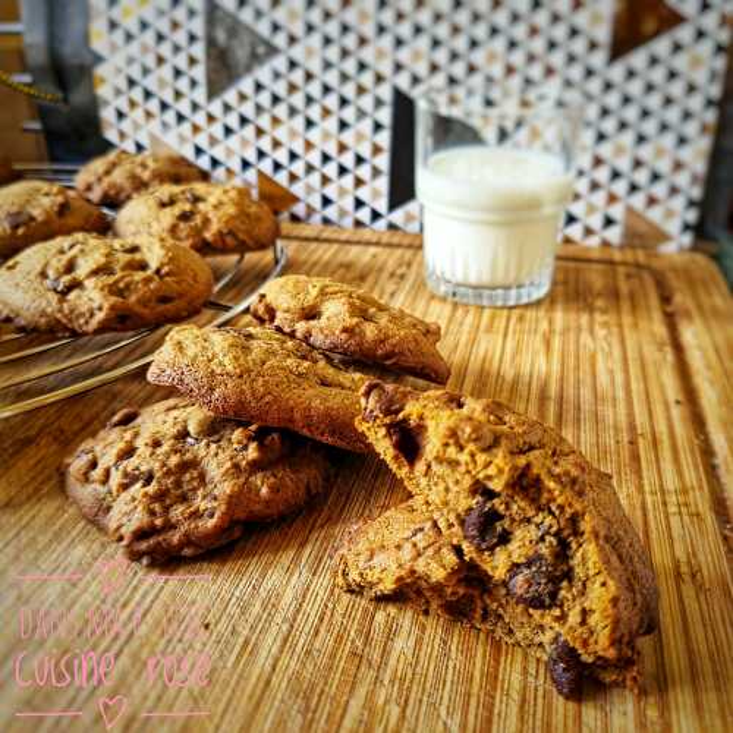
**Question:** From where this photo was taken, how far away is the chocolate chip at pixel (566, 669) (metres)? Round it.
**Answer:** 0.24 m.

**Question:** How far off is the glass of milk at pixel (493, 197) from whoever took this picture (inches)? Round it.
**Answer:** Around 15 in.

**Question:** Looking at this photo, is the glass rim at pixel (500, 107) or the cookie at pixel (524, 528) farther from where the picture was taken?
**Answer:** The glass rim is farther.

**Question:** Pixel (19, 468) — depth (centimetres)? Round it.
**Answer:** Approximately 30 cm.

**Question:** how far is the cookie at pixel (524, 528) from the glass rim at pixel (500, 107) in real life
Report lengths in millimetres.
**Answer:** About 267 mm apart.

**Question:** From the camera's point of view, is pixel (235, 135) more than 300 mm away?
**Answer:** Yes.

